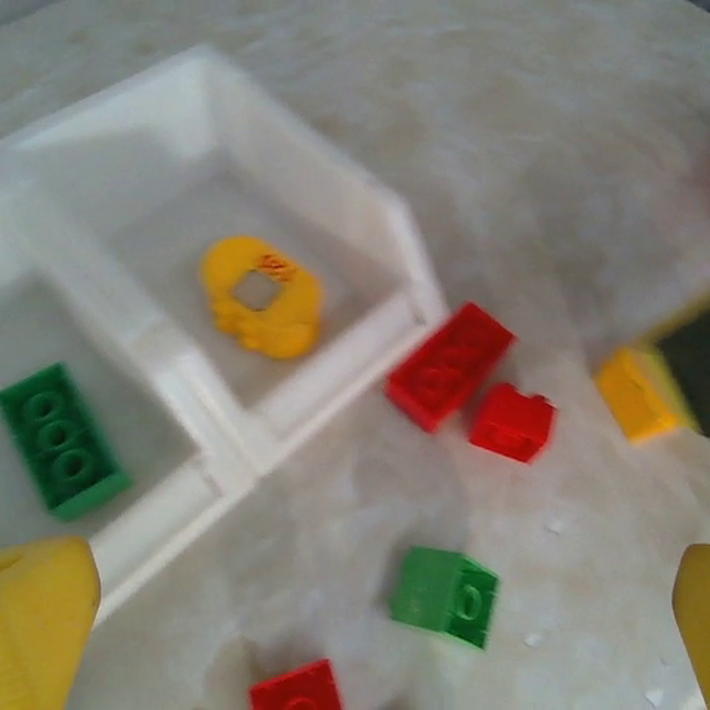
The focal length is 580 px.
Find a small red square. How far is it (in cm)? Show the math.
Pixel: (306, 688)
Opposite edges: (259, 684), (336, 684)
Size in the image = 336 - 259 = 77 px
Actual size ≈ 2.9 cm
Depth = focal length × actual size / size in the image = 580 × 2.9 / 77 = 21.8 cm
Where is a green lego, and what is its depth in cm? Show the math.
Pixel: (76, 472)
Opposite edges: (30, 376), (95, 506)
Size in the image = √((95 - 30)² + (506 - 376)²) = 145 px
Actual size ≈ 6.6 cm
Depth = focal length × actual size / size in the image = 580 × 6.6 / 145 = 26.4 cm
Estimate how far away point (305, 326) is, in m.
0.282
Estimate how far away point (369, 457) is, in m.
0.283
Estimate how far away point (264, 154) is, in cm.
30.5
